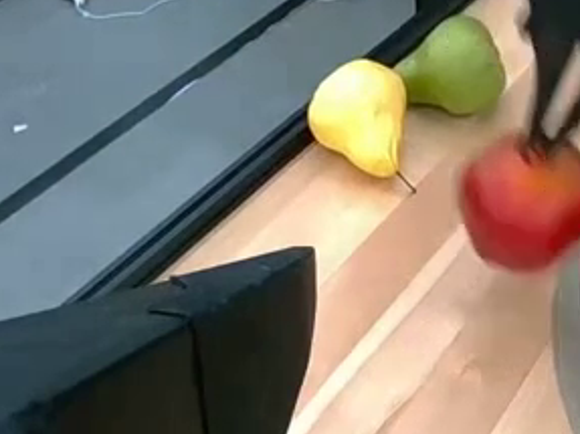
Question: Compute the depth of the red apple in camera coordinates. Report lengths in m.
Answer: Looks like 0.318 m.

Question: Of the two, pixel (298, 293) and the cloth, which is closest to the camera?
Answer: The camera can't see the cloth from here.

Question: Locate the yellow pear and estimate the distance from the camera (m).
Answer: (358, 114), 0.500 m

